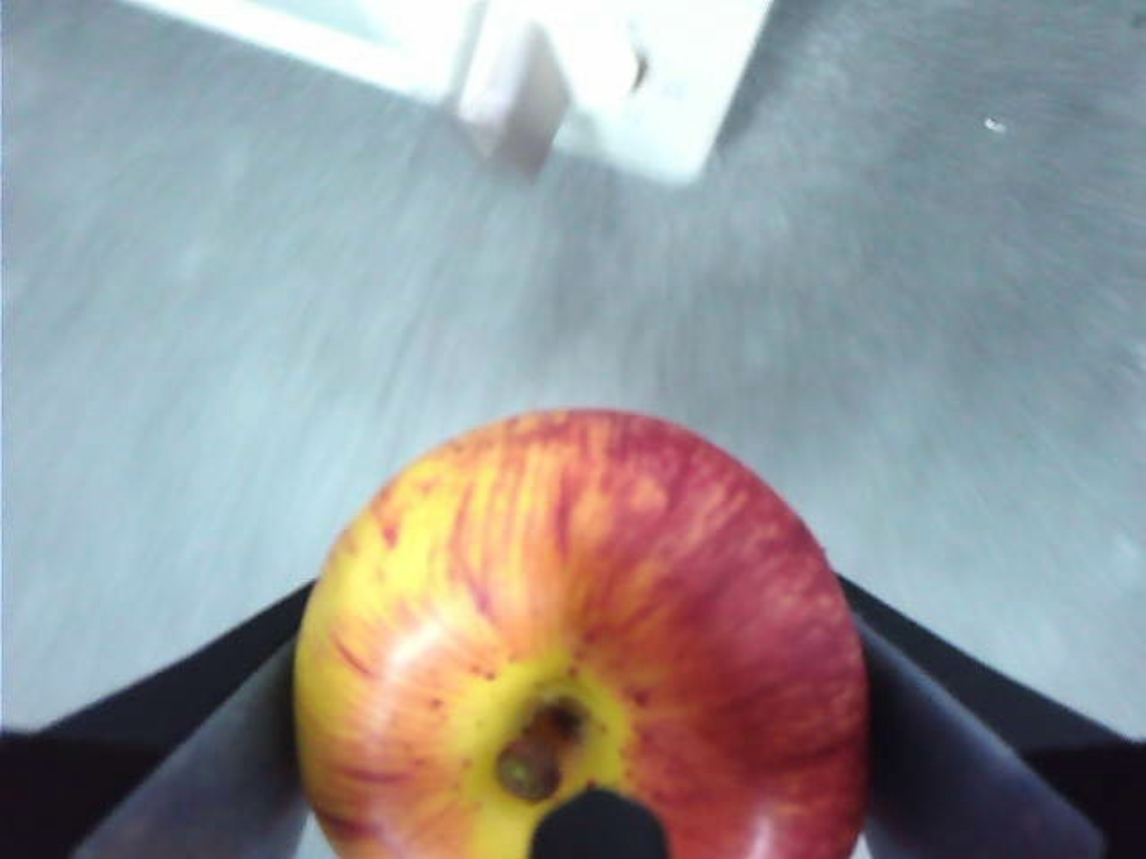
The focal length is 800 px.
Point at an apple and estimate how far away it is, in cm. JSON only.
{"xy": [575, 603], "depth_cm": 8.3}
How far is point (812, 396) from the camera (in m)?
0.204
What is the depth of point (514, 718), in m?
0.083
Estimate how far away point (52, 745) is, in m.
0.062
